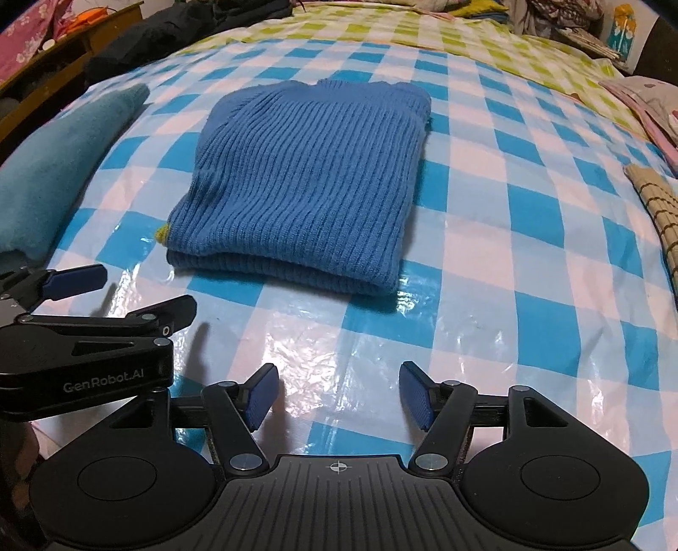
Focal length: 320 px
Prompt: From the camera's point of view, which is nearer: the surface at 394,34 or the surface at 382,271?
a: the surface at 382,271
b: the surface at 394,34
Response: a

Prompt: Camera-to-surface at 285,163 range?
a: 108.5 centimeters
b: 34.7 centimeters
c: 19.7 centimeters
d: 61.4 centimeters
Response: c

Prompt: Is it the case that the surface at 275,37 lies farther from the camera than the surface at 192,83?
a: Yes
b: No
Response: a

Prompt: Compute the depth of the surface at 204,104 in camera coordinates.
a: 57.0 centimeters
b: 33.1 centimeters
Response: b

Prompt: Guess how far the surface at 142,249 is from the lens.
a: 14.8 centimeters
b: 32.9 centimeters
c: 9.9 centimeters
d: 22.1 centimeters
Response: d

